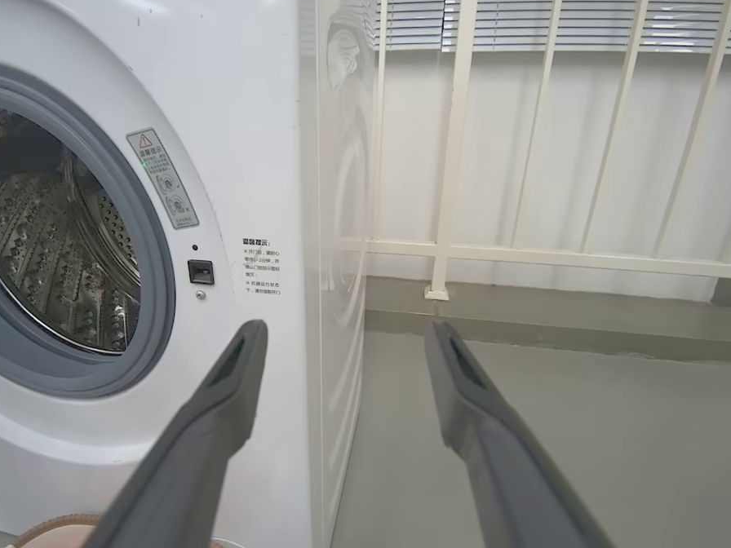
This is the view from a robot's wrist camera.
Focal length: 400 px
The white railing @ (557, 258) is at a depth of 1.29 metres.
The point at (411, 144) is at a depth of 1.33 metres.
The point at (77, 487) is at a depth of 0.46 metres.
The point at (541, 310) is at a depth of 1.28 metres.
The point at (597, 178) is at a depth of 1.29 metres.
